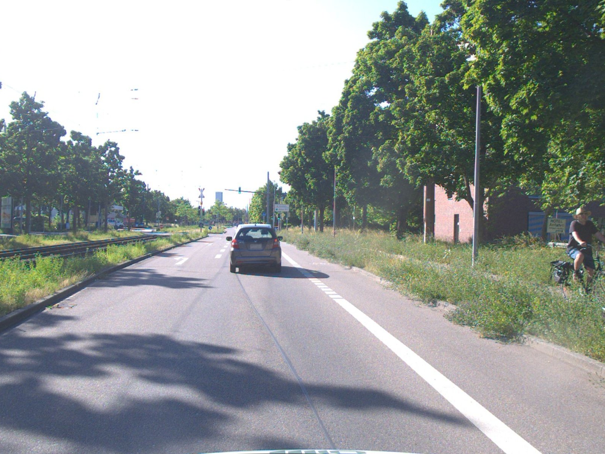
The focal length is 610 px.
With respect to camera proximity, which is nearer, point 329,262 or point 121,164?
point 329,262

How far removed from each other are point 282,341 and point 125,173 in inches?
2729

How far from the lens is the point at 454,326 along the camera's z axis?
9511 mm

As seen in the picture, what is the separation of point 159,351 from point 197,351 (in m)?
0.46

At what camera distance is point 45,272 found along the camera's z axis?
14.1 m

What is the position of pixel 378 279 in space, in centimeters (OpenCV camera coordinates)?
(213, 140, 1725)

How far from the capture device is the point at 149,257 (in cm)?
2696

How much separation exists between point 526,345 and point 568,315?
2.10ft

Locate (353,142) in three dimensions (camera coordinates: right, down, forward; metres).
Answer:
(3.13, -4.89, 37.30)

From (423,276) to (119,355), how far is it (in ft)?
23.5

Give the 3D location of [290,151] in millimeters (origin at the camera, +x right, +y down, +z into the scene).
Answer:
(-1205, -7226, 61686)

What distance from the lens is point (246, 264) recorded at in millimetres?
18779

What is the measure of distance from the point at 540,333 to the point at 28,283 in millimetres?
8823

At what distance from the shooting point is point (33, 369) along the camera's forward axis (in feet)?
21.0

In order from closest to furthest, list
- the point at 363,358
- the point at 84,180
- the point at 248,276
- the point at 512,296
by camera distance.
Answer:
1. the point at 363,358
2. the point at 512,296
3. the point at 248,276
4. the point at 84,180

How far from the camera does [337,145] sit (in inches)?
1483

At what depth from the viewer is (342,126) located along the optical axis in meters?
35.9

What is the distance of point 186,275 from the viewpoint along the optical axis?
18.1m

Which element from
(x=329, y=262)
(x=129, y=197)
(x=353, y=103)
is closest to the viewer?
(x=329, y=262)

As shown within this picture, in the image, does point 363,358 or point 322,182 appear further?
point 322,182

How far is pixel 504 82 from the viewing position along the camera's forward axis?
1275 cm

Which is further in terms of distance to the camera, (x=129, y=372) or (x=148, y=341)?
(x=148, y=341)

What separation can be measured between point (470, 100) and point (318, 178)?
108 ft
